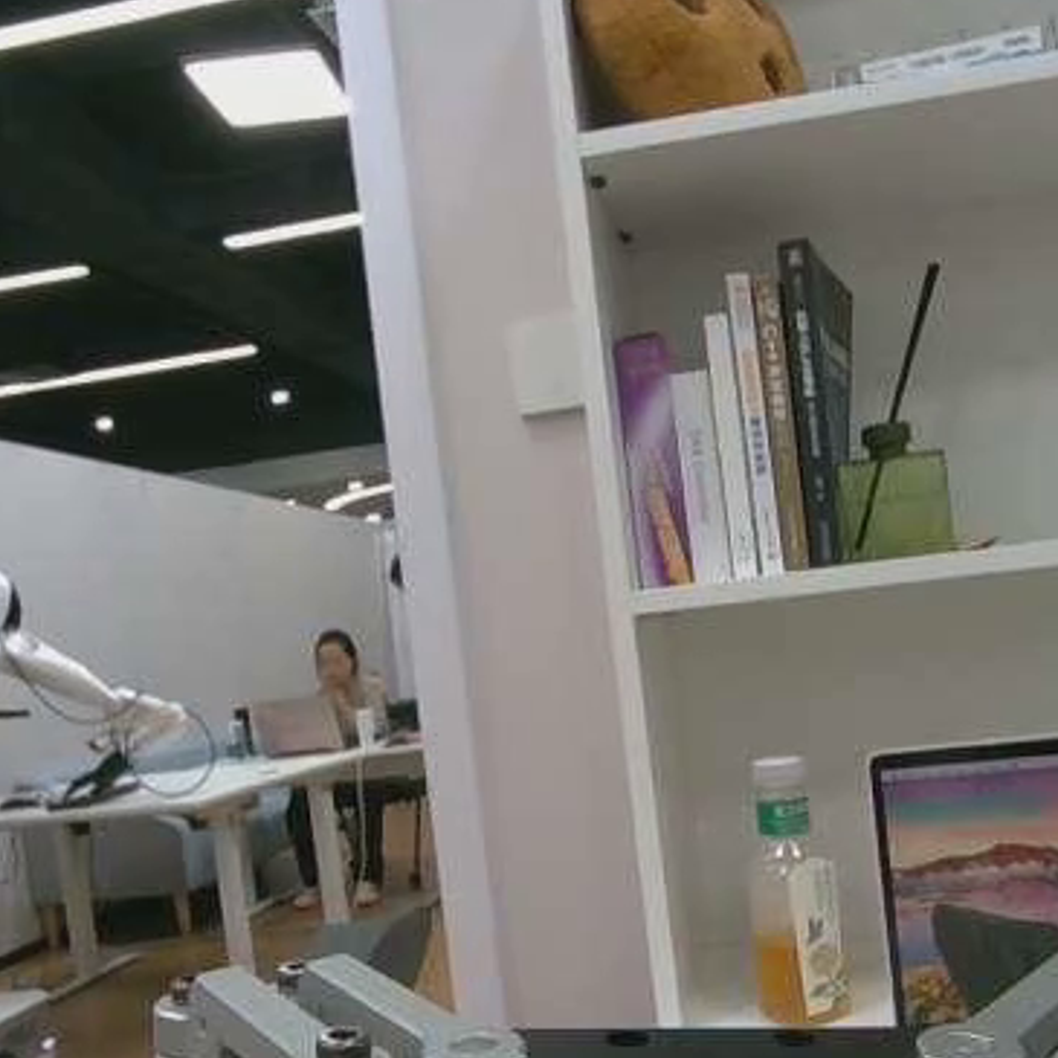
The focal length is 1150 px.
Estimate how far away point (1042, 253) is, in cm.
103.5
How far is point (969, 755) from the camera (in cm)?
75.6
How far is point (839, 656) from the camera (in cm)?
108.3
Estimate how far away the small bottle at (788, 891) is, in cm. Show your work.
Actual size ~ 6.4 cm
Edge pixels: (751, 895), (834, 887)
Size in pixels = sqrt((834 - 751)**2 + (895 - 887)**2) = 83 px
Depth = focal length * actual size / size in pixels = 1150 * 6.4 / 83 = 88.7 cm
